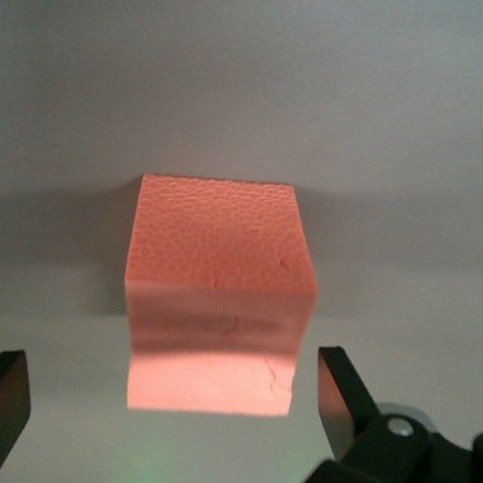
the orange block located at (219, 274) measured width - 55 millimetres
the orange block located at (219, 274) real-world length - 81 millimetres
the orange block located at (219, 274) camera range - 147 millimetres
